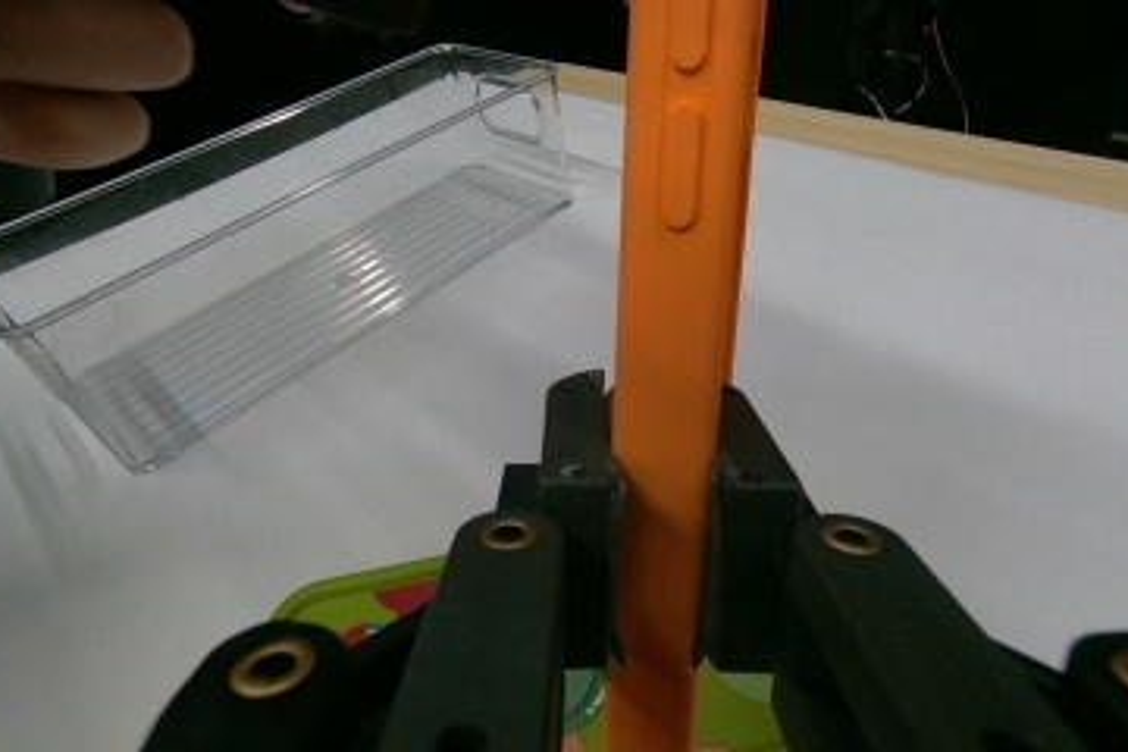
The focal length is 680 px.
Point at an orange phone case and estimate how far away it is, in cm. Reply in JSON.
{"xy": [697, 39], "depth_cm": 6.6}
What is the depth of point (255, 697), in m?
0.05
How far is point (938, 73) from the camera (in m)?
1.38
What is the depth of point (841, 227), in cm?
32.4
